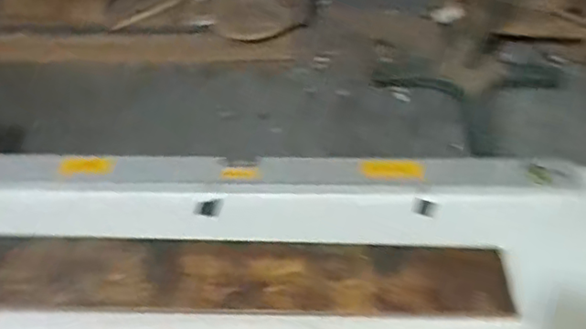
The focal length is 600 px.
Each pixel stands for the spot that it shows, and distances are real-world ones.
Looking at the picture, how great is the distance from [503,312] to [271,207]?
1.118ft

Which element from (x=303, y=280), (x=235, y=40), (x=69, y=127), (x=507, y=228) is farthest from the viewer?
(x=235, y=40)

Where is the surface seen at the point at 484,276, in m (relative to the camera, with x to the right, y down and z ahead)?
(0.258, 0.152, 0.834)

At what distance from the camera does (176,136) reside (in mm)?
2109

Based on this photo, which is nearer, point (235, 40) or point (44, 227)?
point (44, 227)

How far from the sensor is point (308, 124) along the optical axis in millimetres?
2027

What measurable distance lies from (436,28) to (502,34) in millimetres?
225

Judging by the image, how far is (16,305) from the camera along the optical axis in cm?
73.4

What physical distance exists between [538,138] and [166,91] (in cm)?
132.9

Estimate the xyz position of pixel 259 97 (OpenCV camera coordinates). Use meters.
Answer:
(-0.114, -0.226, 2.016)

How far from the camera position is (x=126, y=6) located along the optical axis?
2280 mm

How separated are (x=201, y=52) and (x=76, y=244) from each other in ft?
5.264

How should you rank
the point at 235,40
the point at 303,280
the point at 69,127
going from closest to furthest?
the point at 303,280
the point at 69,127
the point at 235,40

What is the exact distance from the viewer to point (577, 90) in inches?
84.54

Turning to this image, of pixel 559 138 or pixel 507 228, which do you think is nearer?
pixel 507 228

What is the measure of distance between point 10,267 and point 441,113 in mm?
1565

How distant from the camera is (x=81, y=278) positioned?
0.746 meters

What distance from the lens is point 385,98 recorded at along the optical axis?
80.29 inches

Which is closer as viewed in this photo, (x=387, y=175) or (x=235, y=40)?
(x=387, y=175)

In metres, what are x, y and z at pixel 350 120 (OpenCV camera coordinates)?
(0.194, -0.150, 2.047)

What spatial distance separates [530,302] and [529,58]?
5.075 ft

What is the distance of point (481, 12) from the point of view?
2156 mm

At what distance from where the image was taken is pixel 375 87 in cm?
203.8
